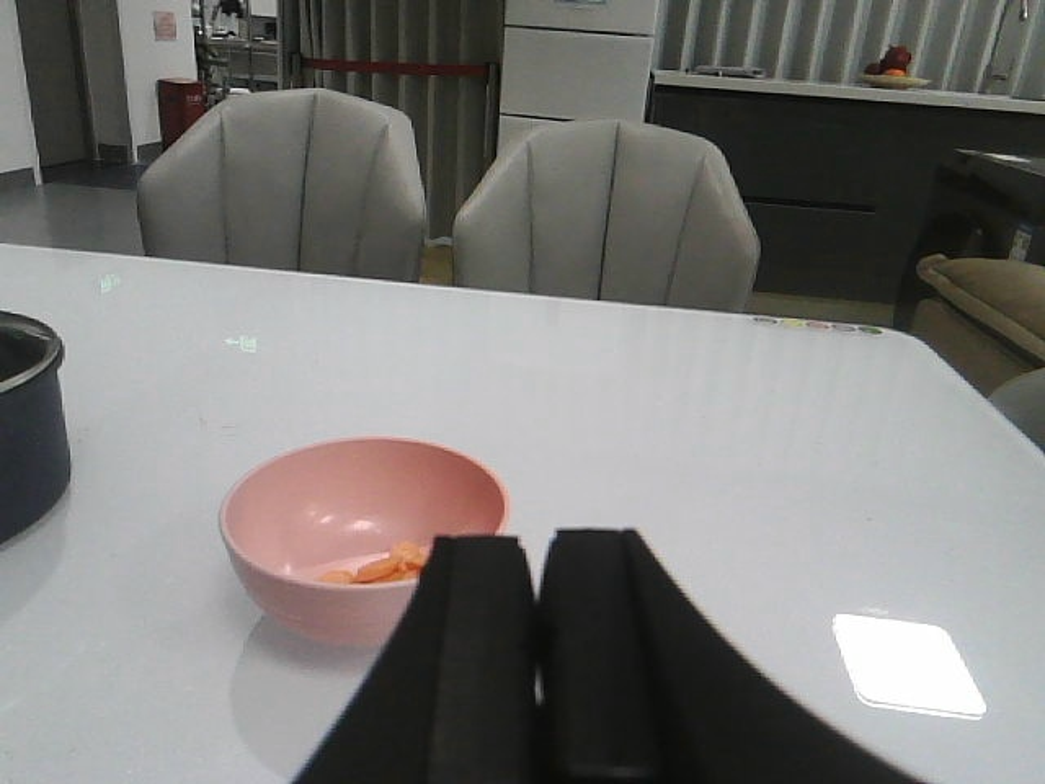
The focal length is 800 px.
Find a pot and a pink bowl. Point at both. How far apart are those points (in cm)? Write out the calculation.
Pot: pixel (35, 441), depth: about 43.5 cm
Pink bowl: pixel (324, 507), depth: about 43.0 cm
Difference in the image plane: about 15.9 cm
Depth difference = 43.5 - 43.0 = 0.5 cm
Distance = sqrt(difference in the image plane^2 + depth difference^2) = sqrt(15.9^2 + 0.5^2) = 15.9 cm
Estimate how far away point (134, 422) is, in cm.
57.4
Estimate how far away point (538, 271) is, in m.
1.340
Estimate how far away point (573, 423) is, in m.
0.627
